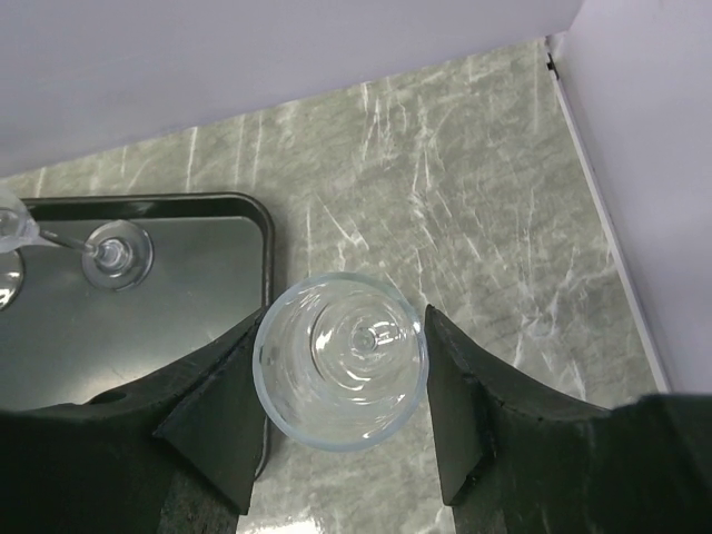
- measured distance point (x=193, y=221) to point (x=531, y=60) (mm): 338
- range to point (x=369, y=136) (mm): 392
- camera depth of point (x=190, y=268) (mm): 380
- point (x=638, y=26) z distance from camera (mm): 309
